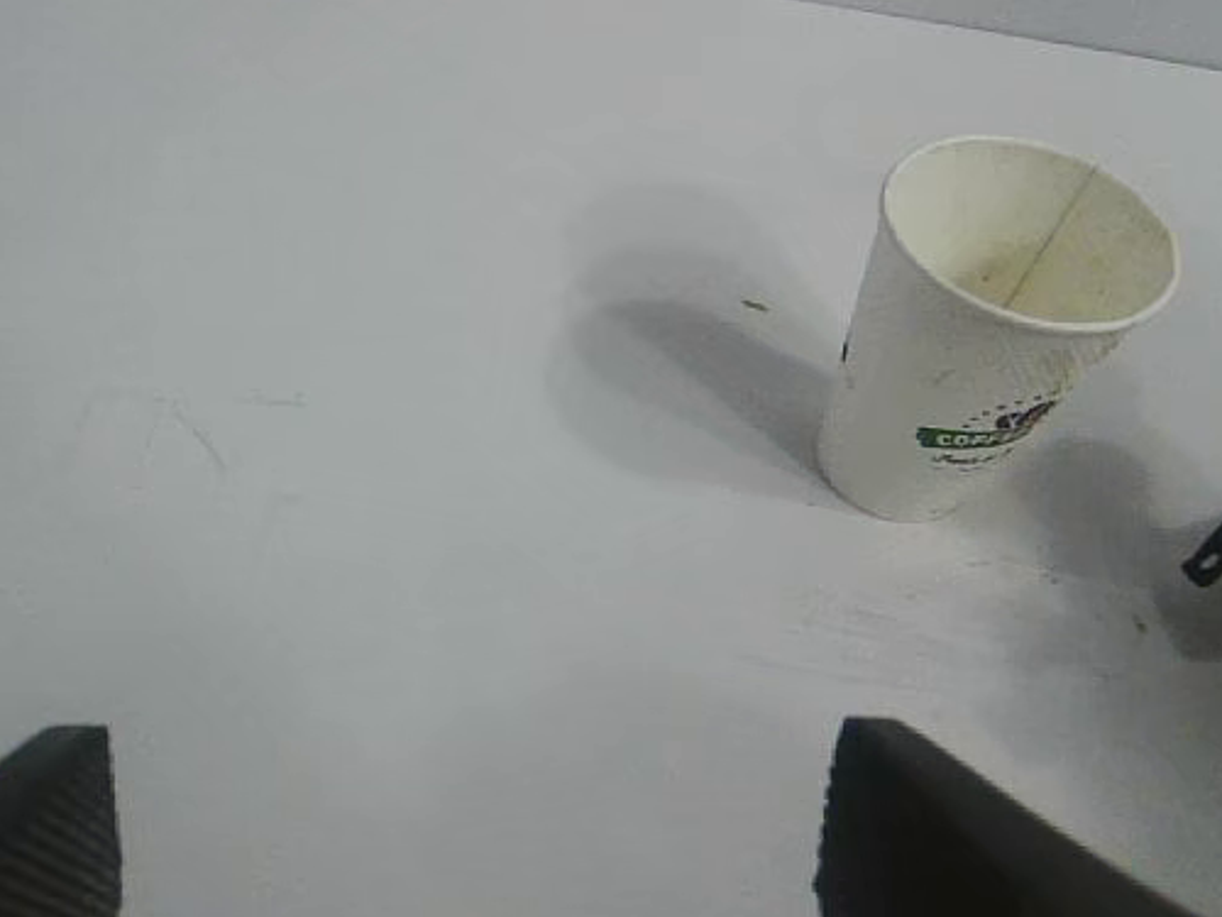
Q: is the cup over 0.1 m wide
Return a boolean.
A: False
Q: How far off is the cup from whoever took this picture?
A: Approx. 0.427 m
